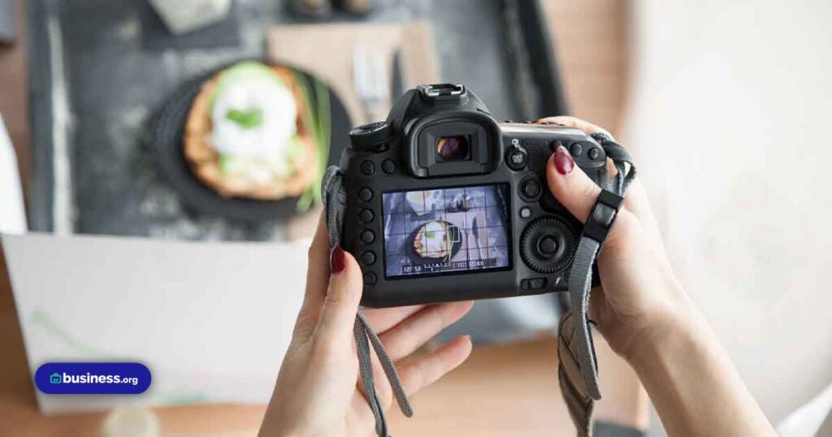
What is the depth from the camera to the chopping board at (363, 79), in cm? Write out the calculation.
Edges: (267, 53), (436, 49)
True span parallel to the image plane ~ 25.7 cm
Apparent span = sqrt((436 - 267)**2 + (53 - 49)**2) = 169 px
Focal length ~ 750 px
Distance = focal length * true span / apparent span = 750 * 25.7 / 169 = 114.1 cm
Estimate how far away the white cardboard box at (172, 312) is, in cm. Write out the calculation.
Edges: (13, 295), (303, 295)
True span parallel to the image plane ~ 27.5 cm
Apparent span = 303 - 13 = 290 px
Distance = focal length * true span / apparent span = 750 * 27.5 / 290 = 71.1 cm
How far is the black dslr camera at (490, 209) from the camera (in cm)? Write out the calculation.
Edges: (340, 180), (609, 180)
True span parallel to the image plane ~ 20.0 cm
Apparent span = 609 - 340 = 269 px
Distance = focal length * true span / apparent span = 750 * 20.0 / 269 = 55.8 cm
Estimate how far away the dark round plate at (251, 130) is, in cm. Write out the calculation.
Edges: (148, 130), (351, 129)
True span parallel to the image plane ~ 28.4 cm
Apparent span = sqrt((351 - 148)**2 + (130 - 129)**2) = 203 px
Distance = focal length * true span / apparent span = 750 * 28.4 / 203 = 104.9 cm
